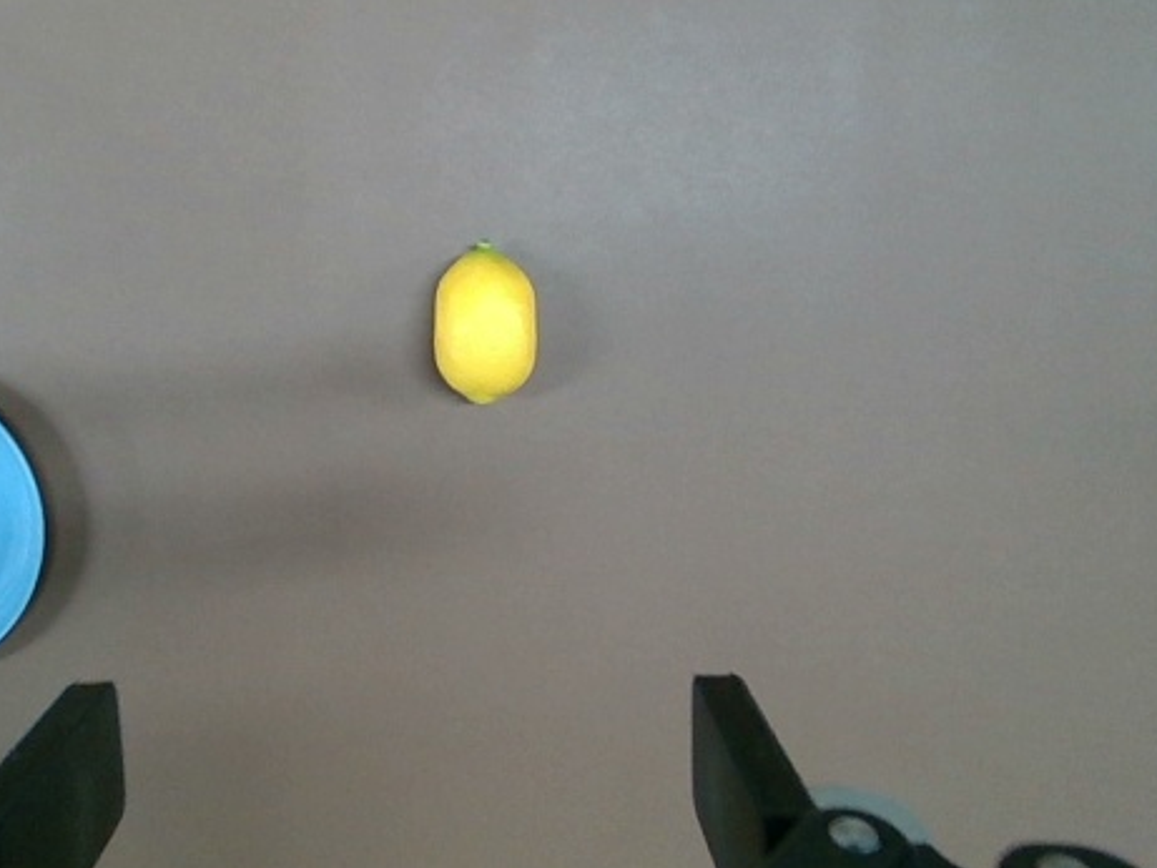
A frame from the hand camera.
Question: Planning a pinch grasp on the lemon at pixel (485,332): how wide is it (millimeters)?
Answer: 56 millimeters

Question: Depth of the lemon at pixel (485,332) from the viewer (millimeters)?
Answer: 536 millimeters

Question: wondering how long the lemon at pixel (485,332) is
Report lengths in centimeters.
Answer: 9.2 centimeters

